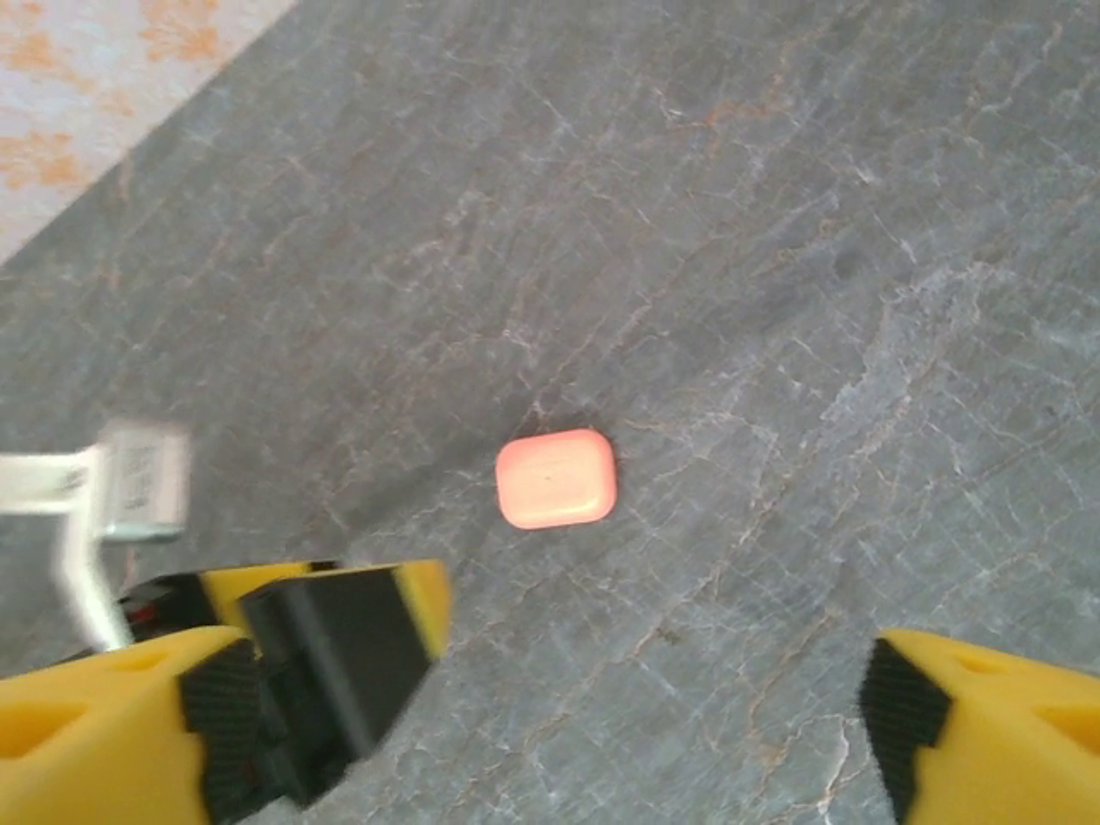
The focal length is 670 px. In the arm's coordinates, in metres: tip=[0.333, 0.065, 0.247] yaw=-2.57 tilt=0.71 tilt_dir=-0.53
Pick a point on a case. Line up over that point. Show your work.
Case: at (556, 480)
Going straight down, the gripper lands at: (743, 561)
Error right in the image ≈ -0.083 m
Error up in the image ≈ 0.038 m
Image right, in the arm's axes = (cos(yaw), sin(yaw)) = (cos(-2.57), sin(-2.57)) = (-0.841, -0.541)
Image up, in the arm's axes = (-sin(yaw), cos(yaw)) = (0.541, -0.841)
Move = error right * image right + error up * image up = -0.083 * (-0.841, -0.541) + 0.038 * (0.541, -0.841) = (0.090, 0.013) m
Target = tip + move = (0.333, 0.065) + (0.090, 0.013) = (0.423, 0.078) m
Distance to move = sqrt(0.090^2 + 0.013^2) = 0.091 m
Lined up already (within 0.02 m)? 0.091 >= 0.02, so no
